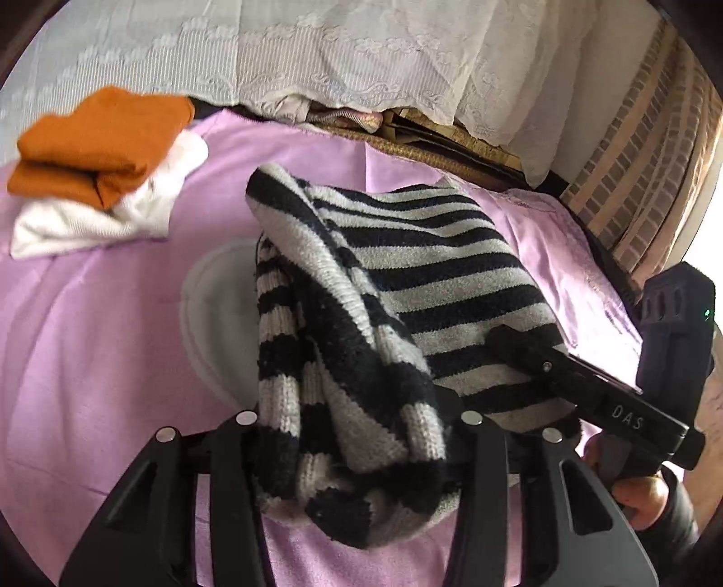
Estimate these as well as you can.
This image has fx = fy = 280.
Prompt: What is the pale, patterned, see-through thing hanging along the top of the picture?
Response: A lace curtain.

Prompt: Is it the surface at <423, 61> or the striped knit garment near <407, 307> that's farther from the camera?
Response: The surface at <423, 61>.

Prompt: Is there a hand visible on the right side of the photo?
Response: Yes, near the bottom right.

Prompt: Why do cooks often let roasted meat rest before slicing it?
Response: Resting helps the meat keep more of its juices when it is cut.

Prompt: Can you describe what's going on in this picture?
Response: A gripper is holding a black and grey striped knit garment over a pinkish-purple sheet, with folded orange and white fabric lying nearby and a lace curtain behind.

